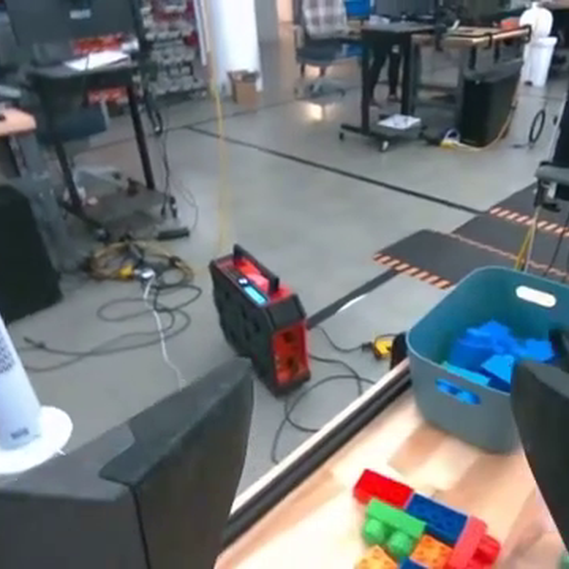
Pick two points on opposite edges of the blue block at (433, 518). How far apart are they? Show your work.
Real size ≈ 6.0 cm
Edges: (408, 506), (460, 532)
Apparent size = sqrt((460 - 408)^2 + (532 - 506)^2) = 58 px
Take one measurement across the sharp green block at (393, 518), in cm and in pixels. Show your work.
Real size ≈ 6.3 cm
Edges: (367, 506), (423, 532)
Apparent size = sqrt((423 - 367)^2 + (532 - 506)^2) = 62 px
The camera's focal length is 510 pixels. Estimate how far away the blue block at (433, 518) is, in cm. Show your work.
Distance = focal length * real size / apparent size = 510 * 6.0 / 58 = 52.8 cm
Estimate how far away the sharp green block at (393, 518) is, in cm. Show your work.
Distance = focal length * real size / apparent size = 510 * 6.3 / 62 = 51.8 cm
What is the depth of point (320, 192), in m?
3.720
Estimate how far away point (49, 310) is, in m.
2.495
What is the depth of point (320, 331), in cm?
229.6
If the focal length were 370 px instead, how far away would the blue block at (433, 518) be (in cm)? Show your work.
Distance = focal length * real size / apparent size = 370 * 6.0 / 58 = 38.3 cm
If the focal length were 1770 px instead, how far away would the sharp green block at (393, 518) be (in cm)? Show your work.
Distance = focal length * real size / apparent size = 1770 * 6.3 / 62 = 179.9 cm
